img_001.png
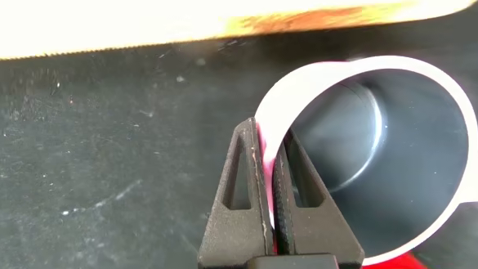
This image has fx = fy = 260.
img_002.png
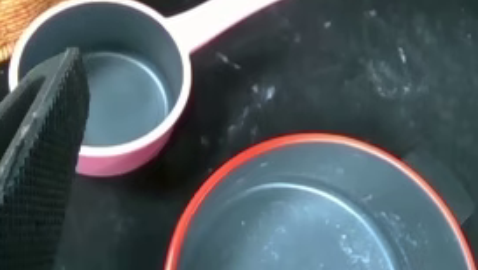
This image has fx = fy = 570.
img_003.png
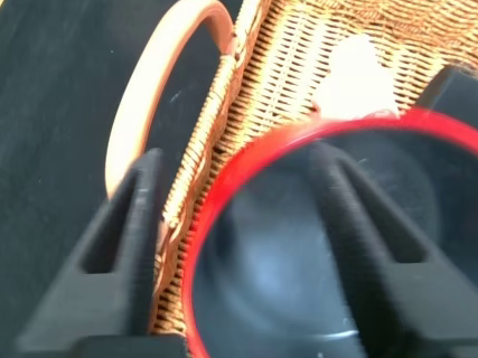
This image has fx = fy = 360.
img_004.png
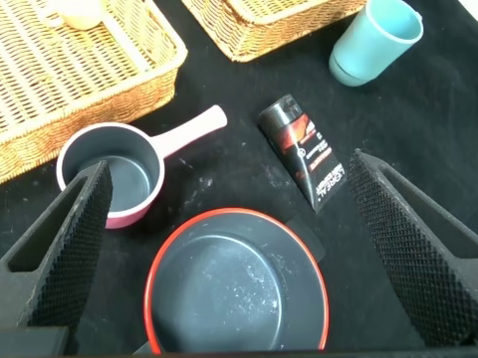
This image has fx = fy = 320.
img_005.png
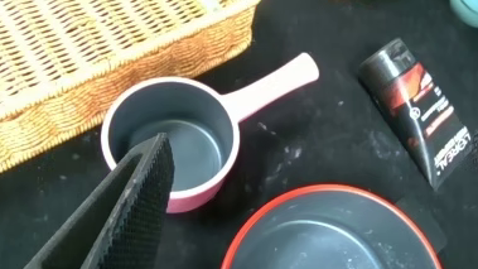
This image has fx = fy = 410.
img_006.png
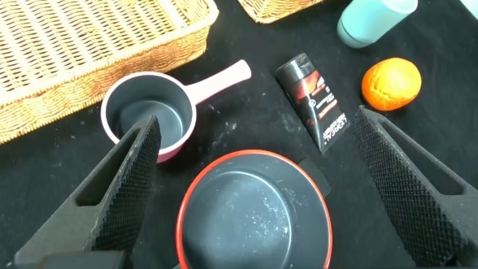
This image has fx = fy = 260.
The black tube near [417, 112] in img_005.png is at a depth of 0.34 m.
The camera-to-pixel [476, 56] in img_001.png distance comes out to 0.19 m.
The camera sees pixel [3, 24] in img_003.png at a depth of 0.25 m.
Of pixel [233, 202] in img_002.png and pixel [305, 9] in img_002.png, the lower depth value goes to pixel [233, 202] in img_002.png.
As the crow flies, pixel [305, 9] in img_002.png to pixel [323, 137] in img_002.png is 0.13 m.
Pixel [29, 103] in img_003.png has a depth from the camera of 0.24 m.
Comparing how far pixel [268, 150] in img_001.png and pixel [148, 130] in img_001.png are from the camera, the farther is pixel [148, 130] in img_001.png.
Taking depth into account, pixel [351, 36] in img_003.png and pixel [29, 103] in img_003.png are 0.24 m apart.
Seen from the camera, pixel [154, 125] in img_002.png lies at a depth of 0.33 m.
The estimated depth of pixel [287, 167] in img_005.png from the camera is 0.33 m.
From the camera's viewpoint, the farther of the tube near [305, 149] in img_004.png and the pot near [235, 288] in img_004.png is the tube.
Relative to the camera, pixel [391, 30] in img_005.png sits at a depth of 0.41 m.
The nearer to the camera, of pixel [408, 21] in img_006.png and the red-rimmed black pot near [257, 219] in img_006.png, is the red-rimmed black pot near [257, 219] in img_006.png.
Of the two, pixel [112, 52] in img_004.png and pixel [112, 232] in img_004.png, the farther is pixel [112, 52] in img_004.png.
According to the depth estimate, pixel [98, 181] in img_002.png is 0.32 m from the camera.
